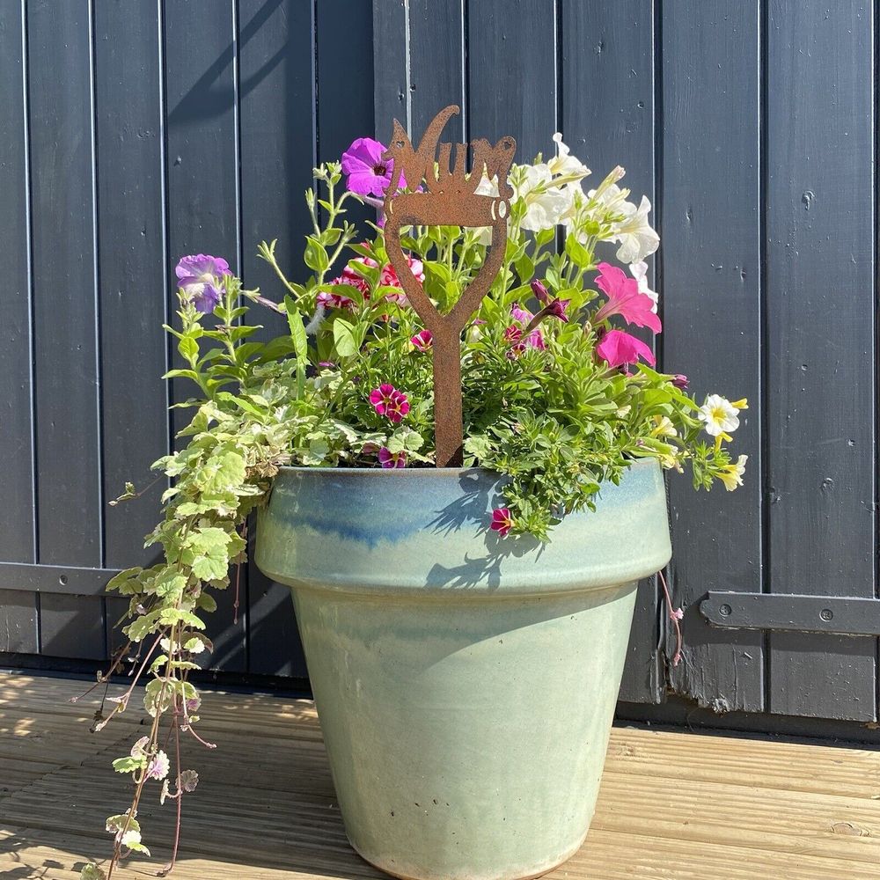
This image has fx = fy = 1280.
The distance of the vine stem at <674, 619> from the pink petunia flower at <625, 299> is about 0.35 meters.
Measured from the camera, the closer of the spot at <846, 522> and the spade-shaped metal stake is the spade-shaped metal stake.
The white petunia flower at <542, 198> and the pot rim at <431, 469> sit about 0.30 meters from each other.
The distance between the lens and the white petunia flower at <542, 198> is 1.13 meters.
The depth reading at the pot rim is 0.97 meters.
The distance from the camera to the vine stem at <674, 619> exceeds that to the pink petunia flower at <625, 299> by 0.17 meters.
